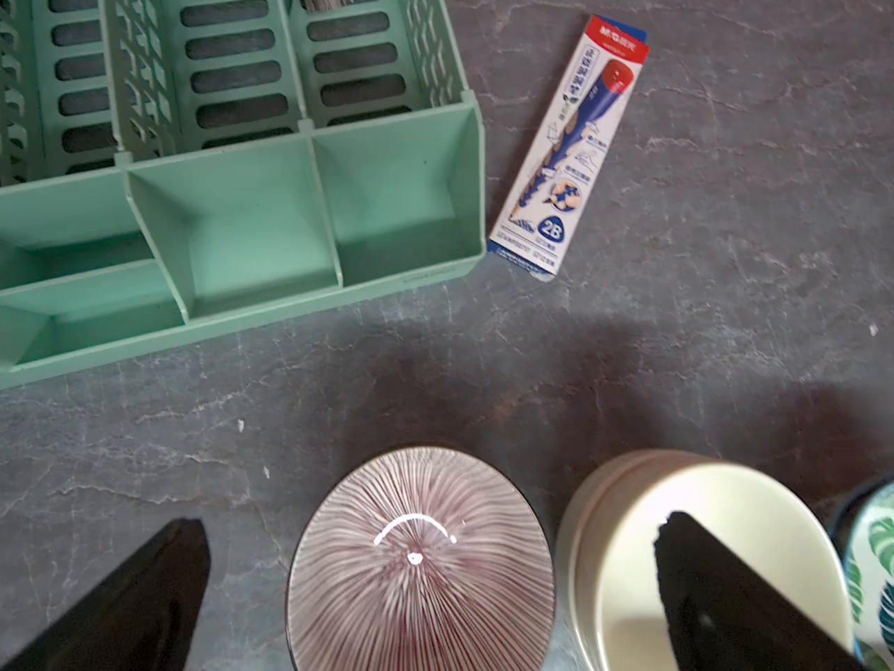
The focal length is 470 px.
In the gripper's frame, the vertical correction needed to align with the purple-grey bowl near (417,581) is 15.0 centimetres down.
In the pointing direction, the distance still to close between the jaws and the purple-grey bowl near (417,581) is 8.3 centimetres.
